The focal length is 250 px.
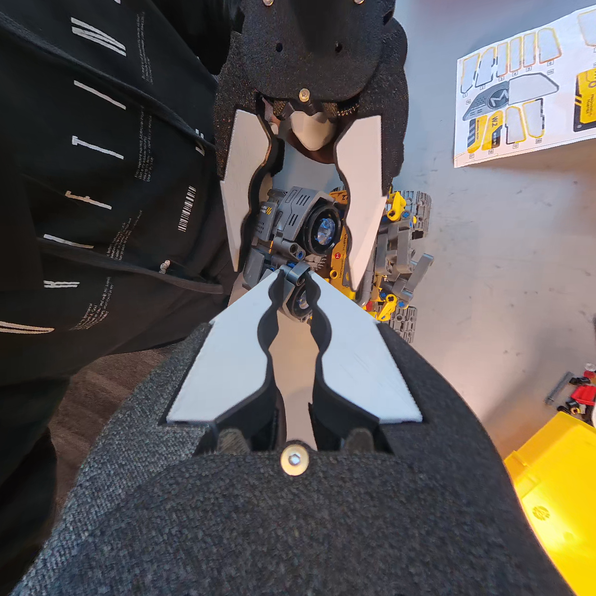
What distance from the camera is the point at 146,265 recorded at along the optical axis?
25.6cm

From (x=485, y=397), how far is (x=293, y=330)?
9.69 inches

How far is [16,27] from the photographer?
6.44 inches

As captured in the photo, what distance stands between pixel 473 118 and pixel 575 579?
52.2cm

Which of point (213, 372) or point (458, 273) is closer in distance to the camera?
point (213, 372)

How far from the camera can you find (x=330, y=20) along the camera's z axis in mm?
119

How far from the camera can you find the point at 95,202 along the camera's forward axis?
0.698 feet

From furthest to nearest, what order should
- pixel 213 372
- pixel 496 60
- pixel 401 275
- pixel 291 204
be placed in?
1. pixel 496 60
2. pixel 401 275
3. pixel 291 204
4. pixel 213 372

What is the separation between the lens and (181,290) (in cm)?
29.3

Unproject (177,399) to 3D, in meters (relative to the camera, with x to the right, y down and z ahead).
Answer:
(-0.032, 0.027, 0.067)

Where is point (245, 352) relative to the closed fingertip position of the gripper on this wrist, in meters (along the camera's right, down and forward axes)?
(-0.017, 0.032, -0.071)

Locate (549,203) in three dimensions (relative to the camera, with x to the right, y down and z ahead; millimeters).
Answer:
(277, -104, 275)

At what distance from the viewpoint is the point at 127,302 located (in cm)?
25.2

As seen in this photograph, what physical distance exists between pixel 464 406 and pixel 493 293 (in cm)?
29.2

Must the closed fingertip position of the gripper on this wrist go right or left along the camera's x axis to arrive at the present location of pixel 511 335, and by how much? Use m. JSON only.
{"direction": "right", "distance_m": 0.245}

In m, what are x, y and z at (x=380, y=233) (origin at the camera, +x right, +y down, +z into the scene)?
(0.065, -0.051, 0.198)

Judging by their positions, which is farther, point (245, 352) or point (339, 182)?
point (339, 182)

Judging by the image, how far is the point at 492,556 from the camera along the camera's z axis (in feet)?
0.131

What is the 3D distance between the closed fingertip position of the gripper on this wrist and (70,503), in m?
0.125

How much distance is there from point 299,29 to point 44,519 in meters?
0.386

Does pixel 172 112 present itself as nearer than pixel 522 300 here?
Yes

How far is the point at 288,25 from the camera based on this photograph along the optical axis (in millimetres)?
123

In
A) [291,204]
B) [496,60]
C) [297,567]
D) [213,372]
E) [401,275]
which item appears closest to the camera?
[297,567]

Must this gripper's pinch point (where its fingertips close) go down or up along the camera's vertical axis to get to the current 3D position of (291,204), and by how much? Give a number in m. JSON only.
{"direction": "up", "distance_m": 0.042}

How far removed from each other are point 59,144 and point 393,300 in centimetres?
28.5

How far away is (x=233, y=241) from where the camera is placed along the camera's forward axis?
0.577 feet

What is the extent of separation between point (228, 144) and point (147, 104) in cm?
14.2
